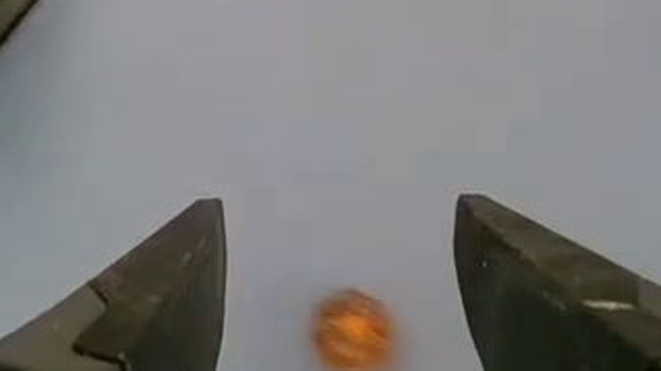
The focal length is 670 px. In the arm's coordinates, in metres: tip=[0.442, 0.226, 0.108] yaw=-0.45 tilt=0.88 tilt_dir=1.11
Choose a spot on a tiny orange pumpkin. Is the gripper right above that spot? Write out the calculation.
Tiny orange pumpkin: at (352, 328)
Going straight down, the gripper lands at: (304, 361)
Gap right in the picture ≈ 0.014 m
Gap up in the picture ≈ 0.009 m
Picture right, in the arm's axes = (cos(yaw), sin(yaw)) = (cos(-0.45), sin(-0.45)) = (0.900, -0.435)
Picture up, in the arm's axes = (-sin(yaw), cos(yaw)) = (0.435, 0.900)
Move = gap right × picture right + gap up × picture up = 0.014 × (0.900, -0.435) + 0.009 × (0.435, 0.900) = (0.017, 0.002) m
New position = tip + move = (0.442, 0.226) + (0.017, 0.002) = (0.459, 0.228) m
Length of the move = √(0.017² + 0.002²) = 0.017 m
Lined up (within 0.02 m)? 0.017 < 0.02, so yes
